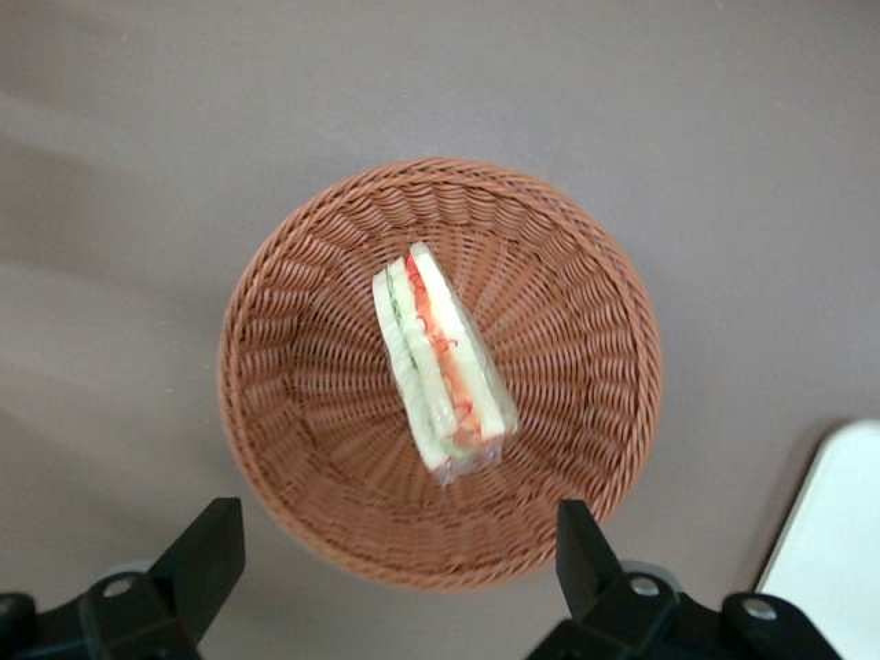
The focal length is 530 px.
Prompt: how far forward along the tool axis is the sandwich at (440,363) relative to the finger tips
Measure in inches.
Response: 5.5 in.

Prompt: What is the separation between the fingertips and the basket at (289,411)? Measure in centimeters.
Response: 25.2 cm.

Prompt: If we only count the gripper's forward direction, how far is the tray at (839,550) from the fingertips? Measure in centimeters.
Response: 23.4 cm.

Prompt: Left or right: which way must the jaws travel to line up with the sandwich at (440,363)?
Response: Right.

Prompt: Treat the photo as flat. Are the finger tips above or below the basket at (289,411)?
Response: Below.

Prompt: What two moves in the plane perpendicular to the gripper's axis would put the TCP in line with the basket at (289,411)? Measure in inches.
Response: 4.0 in left, 1.6 in down.

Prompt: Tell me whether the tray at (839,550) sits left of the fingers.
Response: No.

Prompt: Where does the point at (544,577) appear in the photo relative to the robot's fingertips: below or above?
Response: Below.

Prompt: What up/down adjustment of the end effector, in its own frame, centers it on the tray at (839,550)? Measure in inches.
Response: 6.2 in down.

